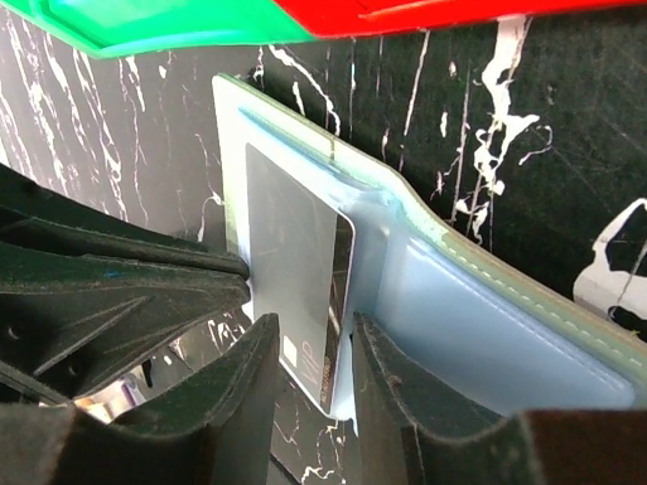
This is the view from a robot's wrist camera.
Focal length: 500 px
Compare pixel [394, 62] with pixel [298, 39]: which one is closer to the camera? pixel [298, 39]
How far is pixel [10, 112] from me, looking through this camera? ~48.8 cm
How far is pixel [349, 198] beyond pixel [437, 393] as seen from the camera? ~4.2 cm
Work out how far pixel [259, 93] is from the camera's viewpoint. ~15.3 cm
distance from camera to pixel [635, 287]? ~9.3 cm
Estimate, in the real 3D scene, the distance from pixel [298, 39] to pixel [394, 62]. ~3.1 cm
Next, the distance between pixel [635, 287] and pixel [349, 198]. ~6.6 cm
